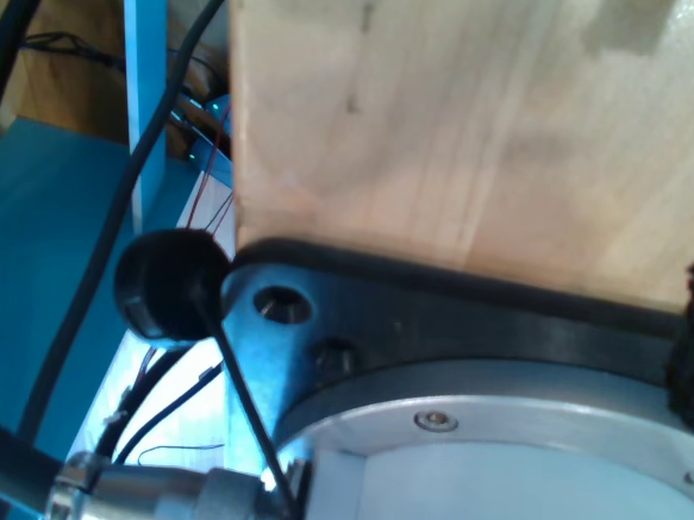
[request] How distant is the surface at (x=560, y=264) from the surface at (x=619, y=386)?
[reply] 0.025 meters
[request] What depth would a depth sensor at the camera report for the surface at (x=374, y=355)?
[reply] About 0.149 meters from the camera.
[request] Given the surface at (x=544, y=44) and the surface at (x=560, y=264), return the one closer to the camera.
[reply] That's the surface at (x=544, y=44).
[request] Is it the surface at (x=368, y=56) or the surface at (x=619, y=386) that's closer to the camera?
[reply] Going with the surface at (x=368, y=56).
